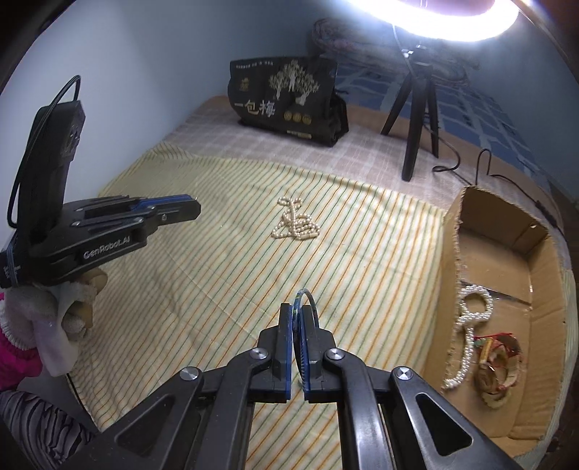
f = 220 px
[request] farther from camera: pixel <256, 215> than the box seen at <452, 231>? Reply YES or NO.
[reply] YES
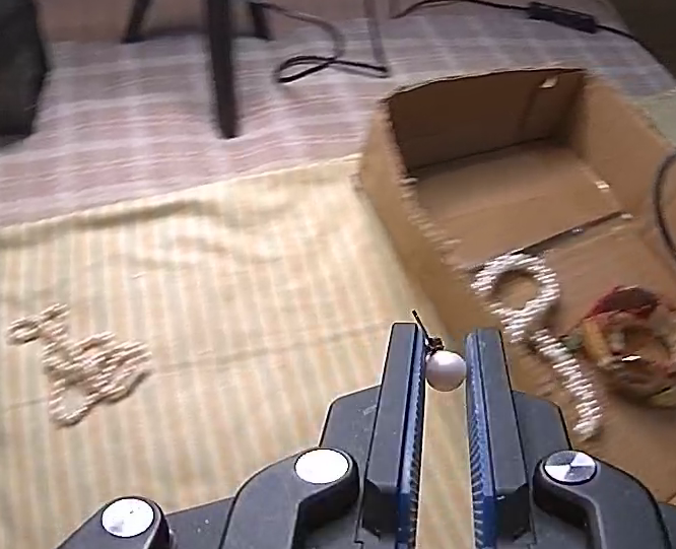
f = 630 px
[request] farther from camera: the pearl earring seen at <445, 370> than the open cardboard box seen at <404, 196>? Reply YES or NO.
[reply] NO
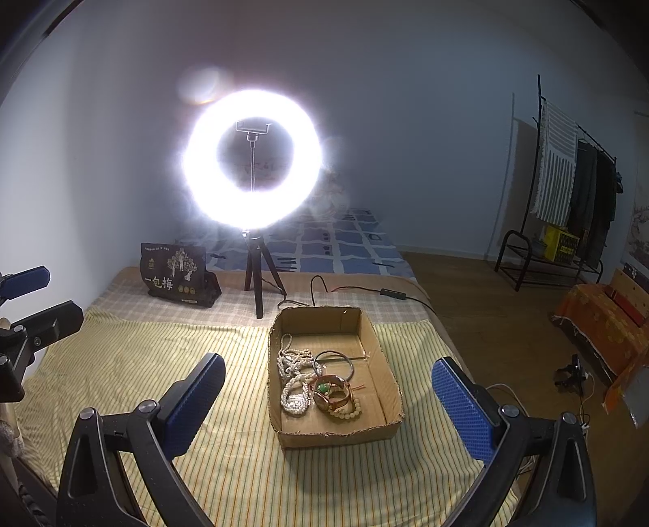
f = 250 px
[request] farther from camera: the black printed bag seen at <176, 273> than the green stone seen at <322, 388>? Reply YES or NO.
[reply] YES
